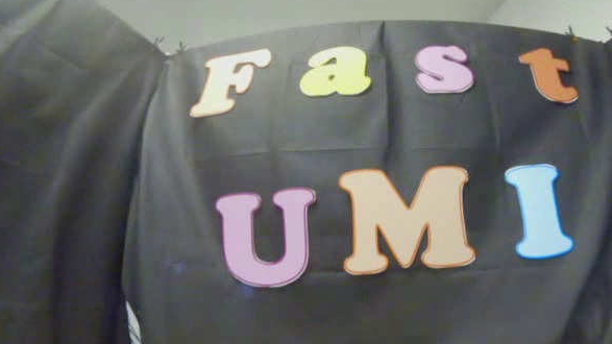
| d(the point at (x=486, y=120), the point at (x=518, y=131)) (metres) | 0.113 |
| the point at (x=381, y=223) ↔ the point at (x=579, y=90) distance (metres) | 0.941 |
| farther from viewpoint the point at (x=326, y=154) vs the point at (x=340, y=43) | point at (x=340, y=43) |
| viewer distance to the point at (x=381, y=223) (metres) | 0.930 |
| distance from camera to the point at (x=116, y=115) (metres) | 1.101 |
| range the point at (x=340, y=43) to the point at (x=116, y=115) (metres) | 0.864 |
| depth of the point at (x=486, y=120) (metres) | 0.974 |
| the point at (x=518, y=131) z-depth (metres) | 0.933 |
